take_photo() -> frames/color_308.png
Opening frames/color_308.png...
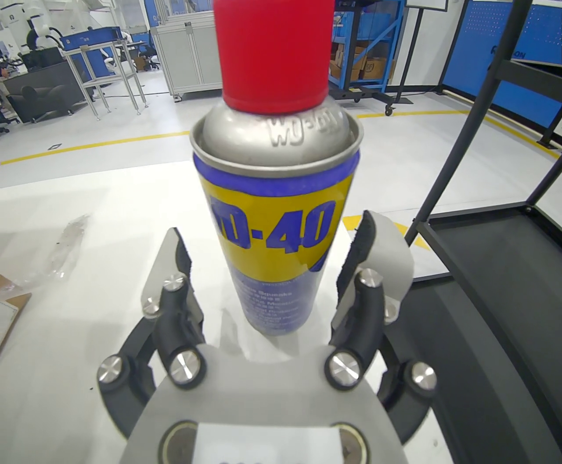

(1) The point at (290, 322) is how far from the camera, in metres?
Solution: 0.149
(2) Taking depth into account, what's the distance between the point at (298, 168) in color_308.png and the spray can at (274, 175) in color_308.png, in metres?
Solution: 0.007
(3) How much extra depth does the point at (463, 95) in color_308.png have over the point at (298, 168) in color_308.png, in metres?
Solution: 2.385
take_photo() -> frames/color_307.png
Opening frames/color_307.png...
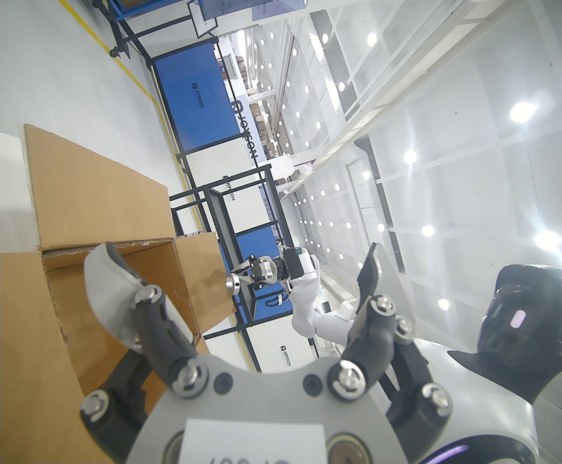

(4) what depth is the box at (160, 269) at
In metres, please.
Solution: 0.467
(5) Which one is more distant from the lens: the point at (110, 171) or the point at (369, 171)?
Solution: point at (369, 171)
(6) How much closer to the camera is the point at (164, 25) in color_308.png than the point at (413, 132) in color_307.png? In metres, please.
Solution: 2.009
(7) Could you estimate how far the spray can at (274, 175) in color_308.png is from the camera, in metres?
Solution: 0.063
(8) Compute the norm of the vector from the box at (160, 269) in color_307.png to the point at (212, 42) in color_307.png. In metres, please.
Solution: 3.850
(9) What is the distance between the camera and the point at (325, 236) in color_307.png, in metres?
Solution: 7.228
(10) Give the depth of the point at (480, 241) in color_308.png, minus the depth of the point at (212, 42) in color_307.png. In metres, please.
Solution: -2.437
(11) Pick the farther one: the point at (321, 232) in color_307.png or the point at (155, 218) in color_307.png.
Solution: point at (321, 232) in color_307.png
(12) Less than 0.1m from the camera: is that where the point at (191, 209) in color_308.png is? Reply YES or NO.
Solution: NO
